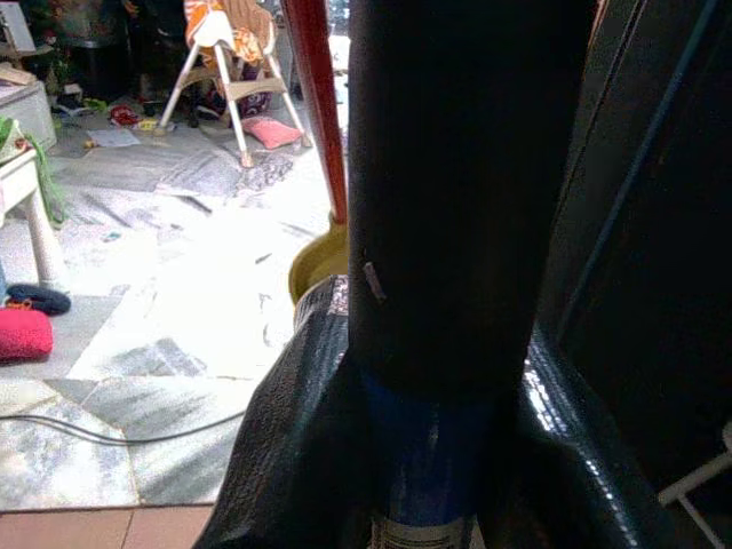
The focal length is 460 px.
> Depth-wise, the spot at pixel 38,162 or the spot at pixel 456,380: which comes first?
spot at pixel 456,380
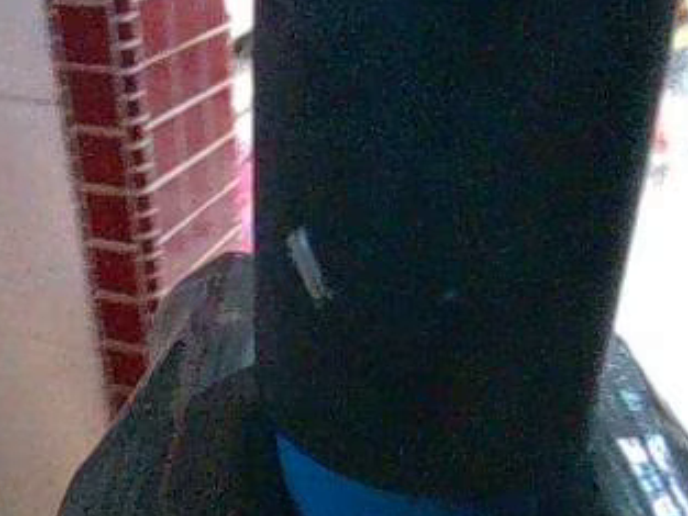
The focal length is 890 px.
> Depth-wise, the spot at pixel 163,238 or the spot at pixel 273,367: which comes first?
spot at pixel 273,367
